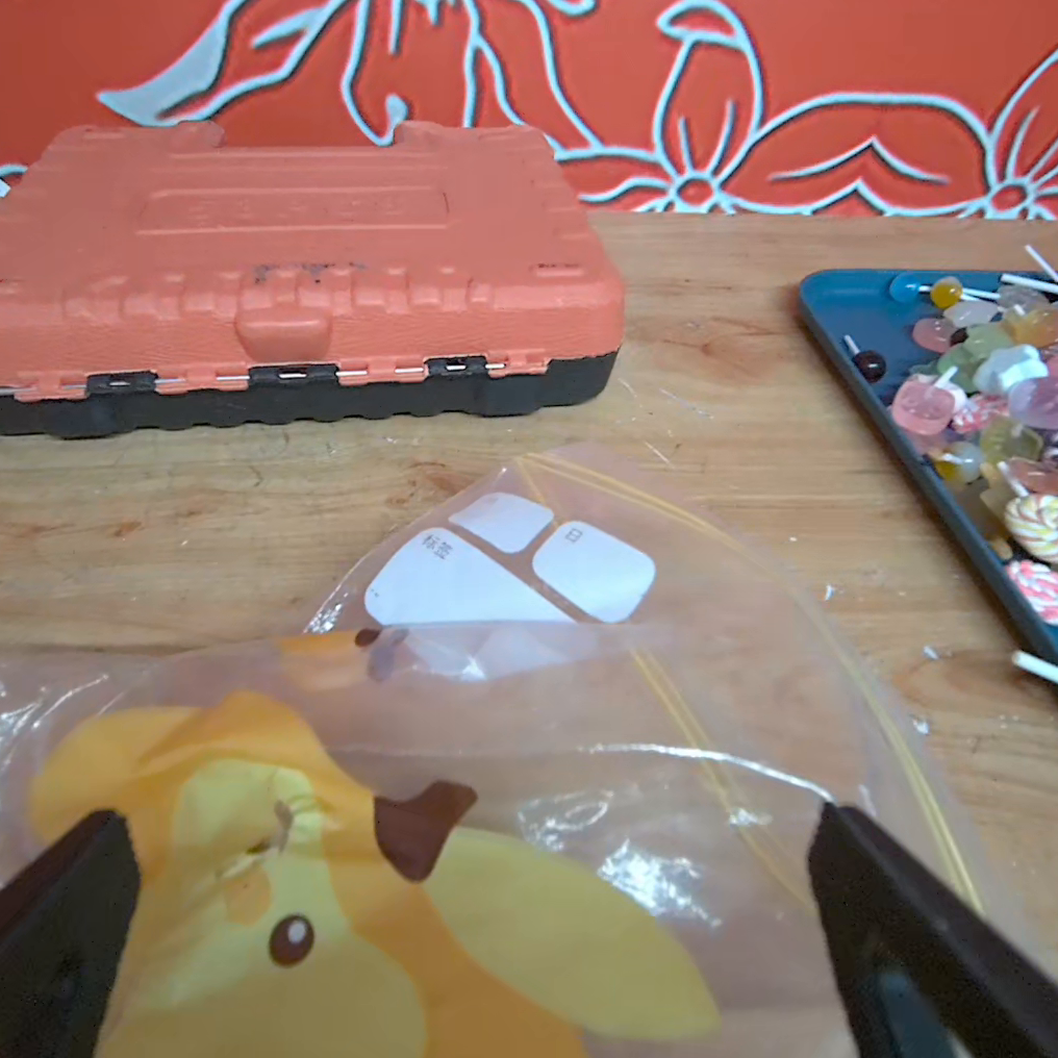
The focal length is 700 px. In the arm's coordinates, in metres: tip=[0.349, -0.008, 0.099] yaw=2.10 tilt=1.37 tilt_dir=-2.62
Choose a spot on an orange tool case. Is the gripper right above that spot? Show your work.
Orange tool case: at (187, 281)
Spot straight below the gripper: (459, 1041)
Offset right in the image ≈ -0.103 m
Offset up in the image ≈ 0.196 m
Image right, in the arm's axes = (cos(yaw), sin(yaw)) = (cos(2.10), sin(2.10)) = (-0.505, 0.863)
Image up, in the arm's axes = (-sin(yaw), cos(yaw)) = (-0.863, -0.505)
Move = offset right * image right + offset up * image up = -0.103 * (-0.505, 0.863) + 0.196 * (-0.863, -0.505) = (-0.117, -0.188) m
New position = tip + move = (0.349, -0.008) + (-0.117, -0.188) = (0.232, -0.196) m
Length of the move = sqrt((-0.117)^2 + (-0.188)^2) = 0.221 m
Lined up (within 0.02 m)? 0.221 >= 0.02, so no
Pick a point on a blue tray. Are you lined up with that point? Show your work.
Blue tray: at (867, 307)
Spot straight below the gripper: (459, 1041)
Offset right in the image ≈ 0.217 m
Offset up in the image ≈ 0.295 m
Image right, in the arm's axes = (cos(yaw), sin(yaw)) = (cos(2.10), sin(2.10)) = (-0.505, 0.863)
Image up, in the arm's axes = (-sin(yaw), cos(yaw)) = (-0.863, -0.505)
Move = offset right * image right + offset up * image up = 0.217 * (-0.505, 0.863) + 0.295 * (-0.863, -0.505) = (-0.364, 0.038) m
New position = tip + move = (0.349, -0.008) + (-0.364, 0.038) = (-0.015, 0.030) m
Length of the move = sqrt((-0.364)^2 + 0.038^2) = 0.366 m
Lined up (within 0.02 m)? 0.366 >= 0.02, so no
